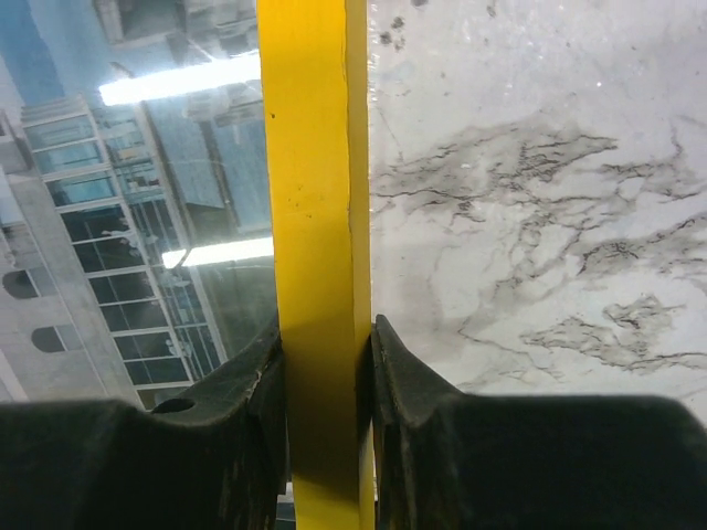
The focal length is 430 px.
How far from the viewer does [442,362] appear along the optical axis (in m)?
0.231

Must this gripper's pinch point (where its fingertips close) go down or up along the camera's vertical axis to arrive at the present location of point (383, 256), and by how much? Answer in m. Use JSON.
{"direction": "up", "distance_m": 0.025}

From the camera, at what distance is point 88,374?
0.254 metres

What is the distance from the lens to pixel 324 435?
0.361 feet

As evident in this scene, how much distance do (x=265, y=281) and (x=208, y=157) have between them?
0.065 m

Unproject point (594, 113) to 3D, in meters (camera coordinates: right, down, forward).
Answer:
(0.099, -0.064, 0.178)

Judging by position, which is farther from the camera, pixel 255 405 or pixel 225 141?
pixel 225 141

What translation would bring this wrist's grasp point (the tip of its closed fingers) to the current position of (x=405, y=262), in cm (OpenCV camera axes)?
(3.0, -2.2, 6.3)

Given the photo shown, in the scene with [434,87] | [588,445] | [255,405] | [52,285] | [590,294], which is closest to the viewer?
[588,445]

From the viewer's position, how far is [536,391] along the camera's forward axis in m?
0.232

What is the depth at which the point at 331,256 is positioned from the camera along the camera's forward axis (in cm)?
9.9

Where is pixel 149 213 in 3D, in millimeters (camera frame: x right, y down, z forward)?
(-101, -27, 211)

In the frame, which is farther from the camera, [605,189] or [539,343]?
[539,343]

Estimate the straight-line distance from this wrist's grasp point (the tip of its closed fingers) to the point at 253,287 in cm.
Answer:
8.6

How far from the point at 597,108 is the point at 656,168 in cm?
3.8

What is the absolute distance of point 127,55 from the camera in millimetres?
184

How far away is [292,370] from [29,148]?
0.189m

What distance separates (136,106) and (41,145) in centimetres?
5.4

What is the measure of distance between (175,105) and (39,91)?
6.4cm

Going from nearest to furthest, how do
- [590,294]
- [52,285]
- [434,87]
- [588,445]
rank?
1. [588,445]
2. [434,87]
3. [590,294]
4. [52,285]

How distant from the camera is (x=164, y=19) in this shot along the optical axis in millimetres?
177

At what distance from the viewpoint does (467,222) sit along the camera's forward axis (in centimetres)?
20.1

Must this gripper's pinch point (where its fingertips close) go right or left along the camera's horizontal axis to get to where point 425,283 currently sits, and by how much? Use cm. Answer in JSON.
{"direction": "right", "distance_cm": 4.0}

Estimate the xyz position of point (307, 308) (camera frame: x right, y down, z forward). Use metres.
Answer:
(-0.012, 0.010, 0.103)

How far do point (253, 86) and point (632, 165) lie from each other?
0.166m

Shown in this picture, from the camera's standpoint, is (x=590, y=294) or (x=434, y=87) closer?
(x=434, y=87)

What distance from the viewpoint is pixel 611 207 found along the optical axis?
0.630ft
